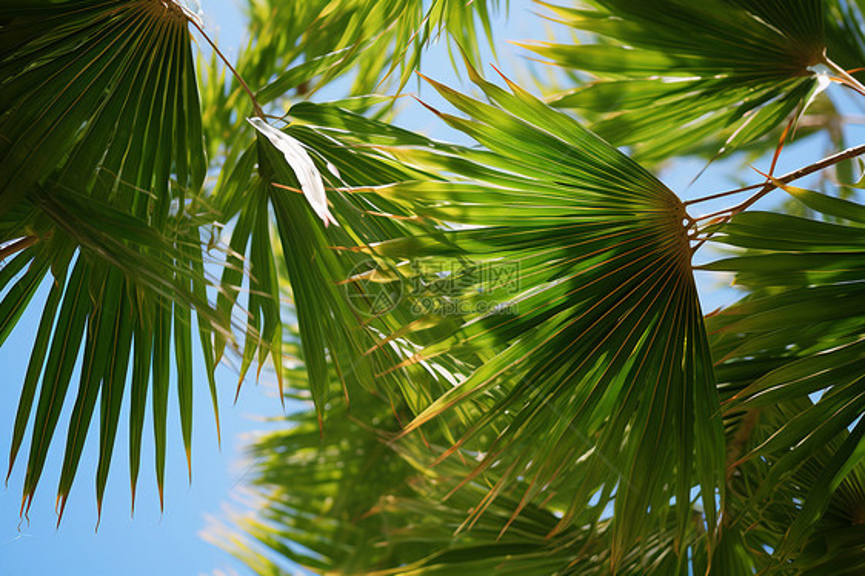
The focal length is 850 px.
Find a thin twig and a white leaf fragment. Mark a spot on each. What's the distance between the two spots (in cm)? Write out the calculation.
Thin twig: pixel (722, 194), depth ~ 130.1 cm
White leaf fragment: pixel (299, 168), depth ~ 126.9 cm
Offset across the image ~ 64.7 cm
Depth offset = 130.1 - 126.9 = 3.2 cm
Total distance = sqrt(offset across the image**2 + depth offset**2) = sqrt(64.7**2 + 3.2**2) = 64.8 cm
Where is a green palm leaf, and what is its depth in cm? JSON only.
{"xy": [568, 311], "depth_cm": 136.1}
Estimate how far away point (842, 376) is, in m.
1.407
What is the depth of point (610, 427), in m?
1.425
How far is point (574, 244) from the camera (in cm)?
133.0
